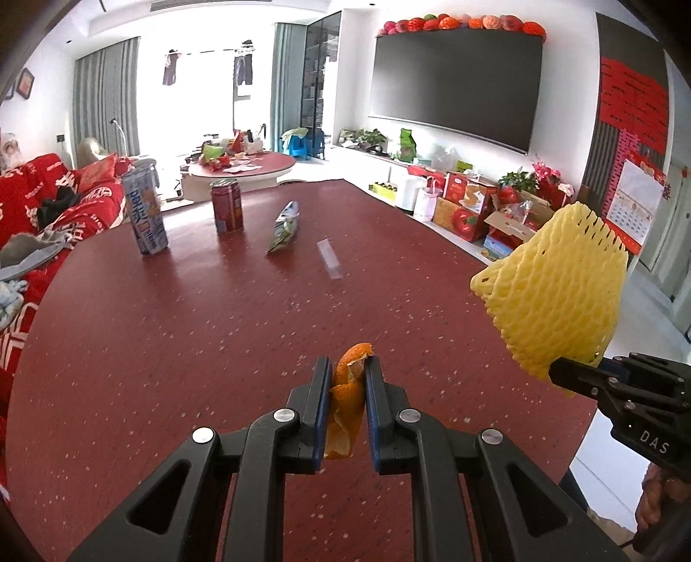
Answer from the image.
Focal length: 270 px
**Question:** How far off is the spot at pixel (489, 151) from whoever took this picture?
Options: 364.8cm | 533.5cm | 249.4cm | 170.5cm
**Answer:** 170.5cm

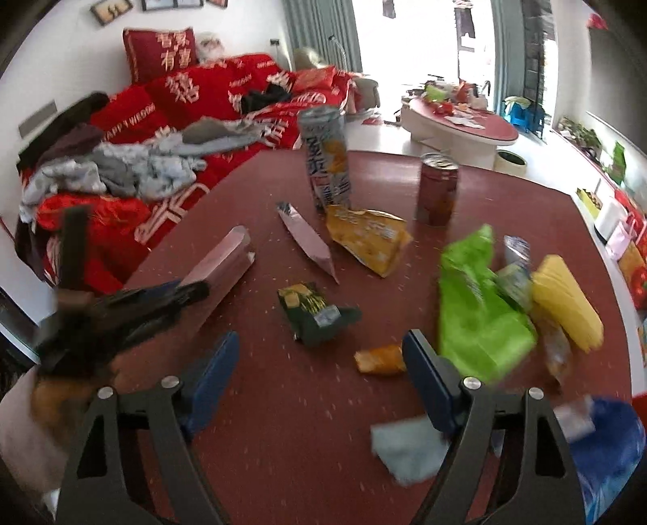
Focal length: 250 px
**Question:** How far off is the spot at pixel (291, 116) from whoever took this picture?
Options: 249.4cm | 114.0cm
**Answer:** 114.0cm

